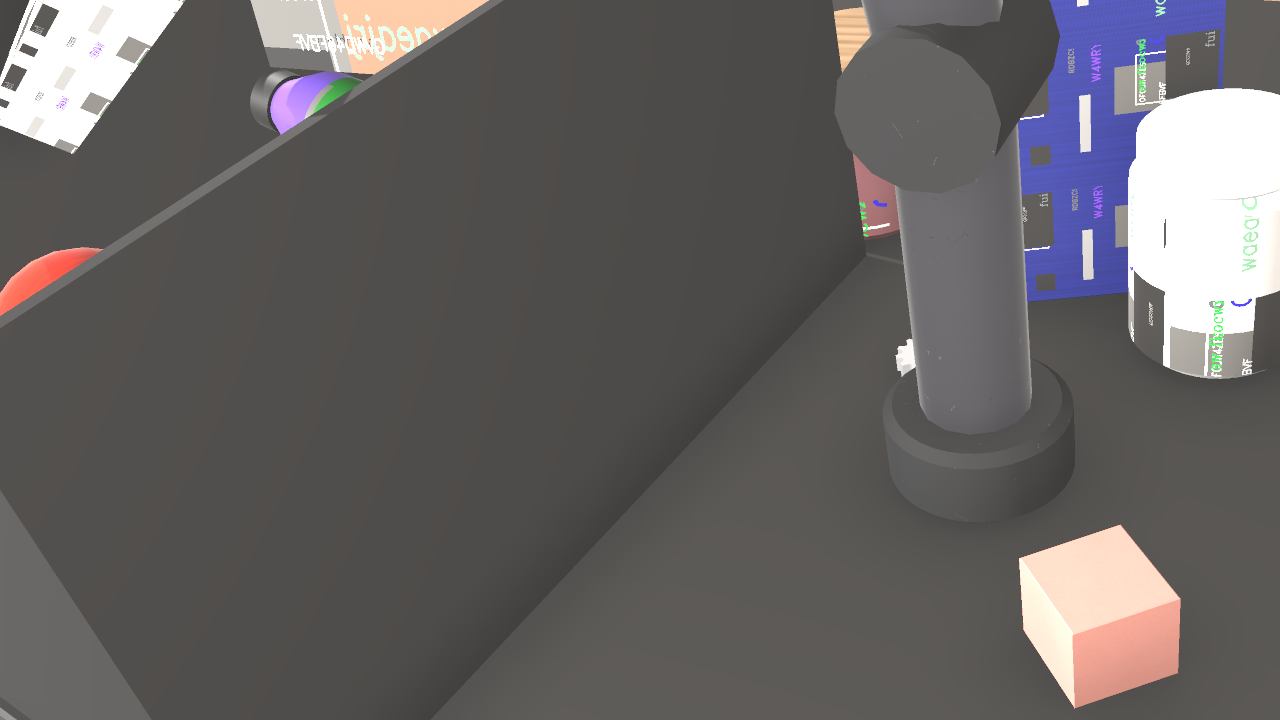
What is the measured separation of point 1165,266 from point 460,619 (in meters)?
0.30

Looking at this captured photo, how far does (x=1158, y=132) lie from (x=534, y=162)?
0.24 m

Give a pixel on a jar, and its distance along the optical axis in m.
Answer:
(1207, 234), 0.506 m

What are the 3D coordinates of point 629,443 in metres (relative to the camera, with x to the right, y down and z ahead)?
(-0.004, 0.034, 0.553)

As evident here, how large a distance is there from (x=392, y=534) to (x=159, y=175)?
1.048 ft

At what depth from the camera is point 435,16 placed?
0.55 metres

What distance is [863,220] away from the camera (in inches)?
26.49

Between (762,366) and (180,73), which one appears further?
(180,73)

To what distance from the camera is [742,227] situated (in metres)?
0.58

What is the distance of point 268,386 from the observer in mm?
402

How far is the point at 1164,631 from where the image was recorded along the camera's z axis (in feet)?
1.41

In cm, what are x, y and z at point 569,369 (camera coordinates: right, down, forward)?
(-2.7, 0.4, 51.2)

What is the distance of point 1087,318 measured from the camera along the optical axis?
0.60 m

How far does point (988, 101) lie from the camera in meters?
0.41

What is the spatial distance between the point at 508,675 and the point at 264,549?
0.12m

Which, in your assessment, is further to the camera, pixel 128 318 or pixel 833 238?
pixel 833 238

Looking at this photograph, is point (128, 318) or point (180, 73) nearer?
point (128, 318)

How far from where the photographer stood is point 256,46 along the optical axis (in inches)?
28.15
